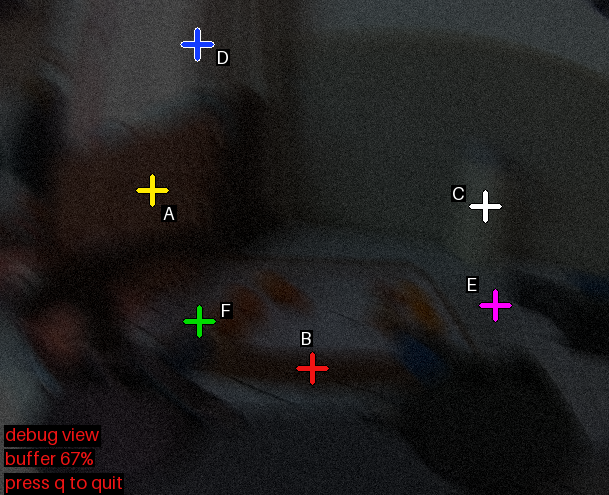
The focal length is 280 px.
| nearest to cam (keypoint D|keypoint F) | keypoint F |
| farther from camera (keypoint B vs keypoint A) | keypoint A |
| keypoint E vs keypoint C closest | keypoint E |
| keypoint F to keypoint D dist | 0.900 m |
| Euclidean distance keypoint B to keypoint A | 0.777 m |
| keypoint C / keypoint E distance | 0.219 m |
